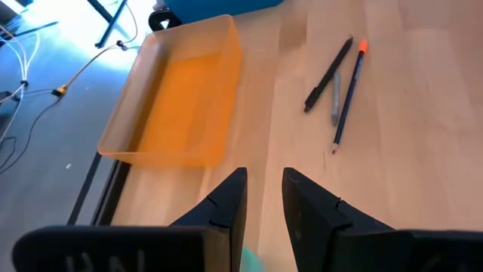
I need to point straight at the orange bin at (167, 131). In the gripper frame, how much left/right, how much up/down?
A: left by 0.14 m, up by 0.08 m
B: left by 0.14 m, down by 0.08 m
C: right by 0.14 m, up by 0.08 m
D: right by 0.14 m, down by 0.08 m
B: left by 0.14 m, down by 0.08 m
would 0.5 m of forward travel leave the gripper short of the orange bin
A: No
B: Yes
A: No
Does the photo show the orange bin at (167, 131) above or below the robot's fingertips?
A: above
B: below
A: above
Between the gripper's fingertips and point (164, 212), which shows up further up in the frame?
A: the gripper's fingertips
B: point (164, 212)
A: the gripper's fingertips
